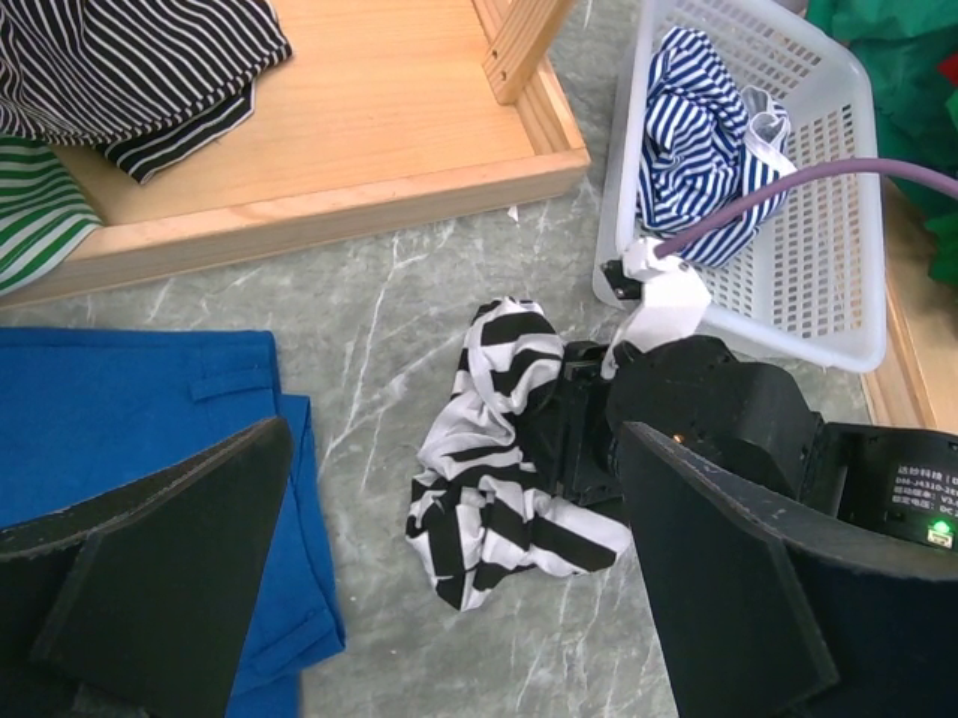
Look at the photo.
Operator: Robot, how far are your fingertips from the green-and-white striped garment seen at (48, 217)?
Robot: I'd put it at 31.2 cm.
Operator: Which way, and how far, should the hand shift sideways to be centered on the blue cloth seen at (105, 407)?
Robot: Best guess: 21.0 cm to the left.
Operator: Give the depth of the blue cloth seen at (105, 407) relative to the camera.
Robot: Estimated at 33.5 cm.
